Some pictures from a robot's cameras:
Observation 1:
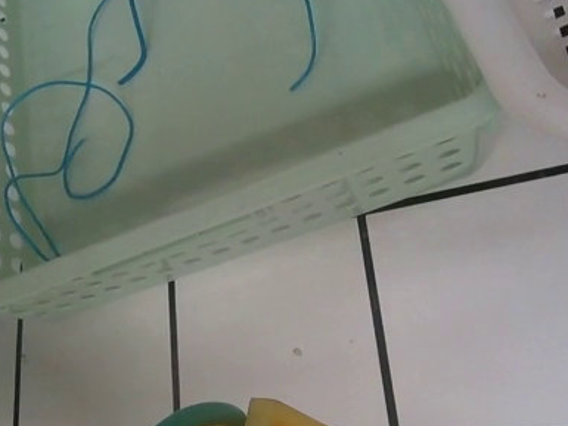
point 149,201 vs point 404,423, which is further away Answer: Point 149,201
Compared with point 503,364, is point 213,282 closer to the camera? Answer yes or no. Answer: No
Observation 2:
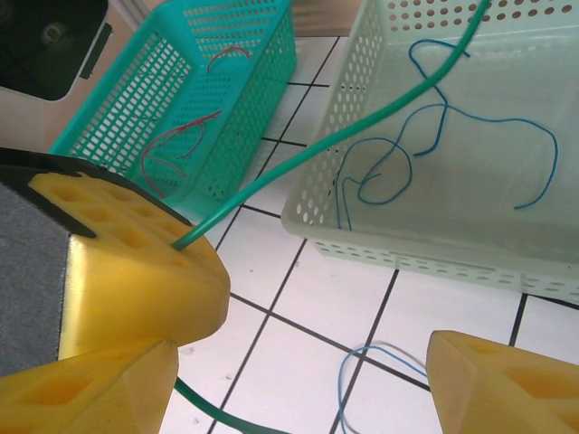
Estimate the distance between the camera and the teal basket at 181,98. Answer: 22.9 inches
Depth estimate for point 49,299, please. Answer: 3.2 inches
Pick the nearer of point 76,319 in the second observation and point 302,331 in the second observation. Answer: Point 76,319 in the second observation
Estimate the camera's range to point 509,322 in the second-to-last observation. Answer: 9.3 inches
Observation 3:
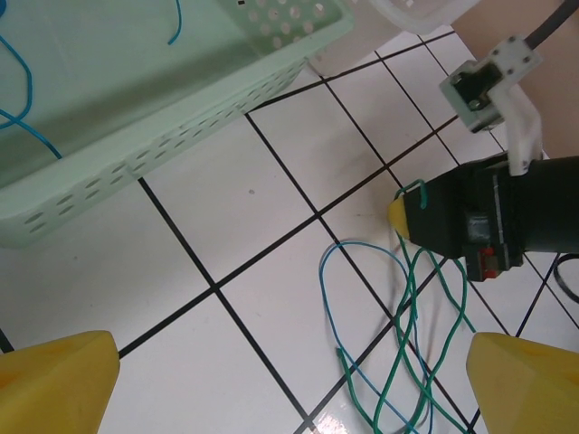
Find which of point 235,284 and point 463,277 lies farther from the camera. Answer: Point 463,277
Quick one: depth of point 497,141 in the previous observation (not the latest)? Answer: 13.7 inches
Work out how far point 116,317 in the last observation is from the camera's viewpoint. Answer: 7.6 inches
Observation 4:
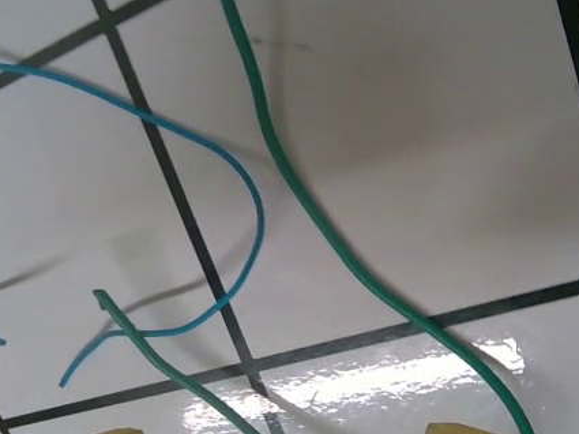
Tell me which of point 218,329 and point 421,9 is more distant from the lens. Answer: Point 218,329
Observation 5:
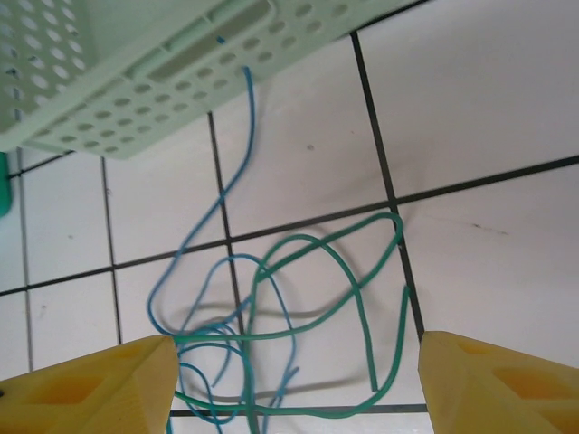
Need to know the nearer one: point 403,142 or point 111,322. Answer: Point 403,142
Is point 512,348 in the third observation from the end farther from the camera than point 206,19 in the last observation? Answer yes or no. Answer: No
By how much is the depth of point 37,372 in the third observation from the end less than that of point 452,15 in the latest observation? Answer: 4.2 inches
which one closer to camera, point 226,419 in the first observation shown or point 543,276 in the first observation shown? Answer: Point 226,419 in the first observation shown
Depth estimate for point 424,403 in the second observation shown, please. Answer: 10.7 inches
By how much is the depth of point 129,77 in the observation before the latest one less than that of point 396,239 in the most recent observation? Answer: 1.5 inches
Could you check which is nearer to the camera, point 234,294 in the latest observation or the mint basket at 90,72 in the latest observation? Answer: The mint basket at 90,72 in the latest observation
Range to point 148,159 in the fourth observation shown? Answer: 5.7 inches
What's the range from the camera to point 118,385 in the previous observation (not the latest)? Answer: 6.5 inches
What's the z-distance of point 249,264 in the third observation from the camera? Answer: 9.4 inches
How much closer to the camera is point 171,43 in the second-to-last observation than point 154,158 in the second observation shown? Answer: 15.4 inches
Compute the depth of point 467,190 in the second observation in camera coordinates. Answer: 13.2 inches
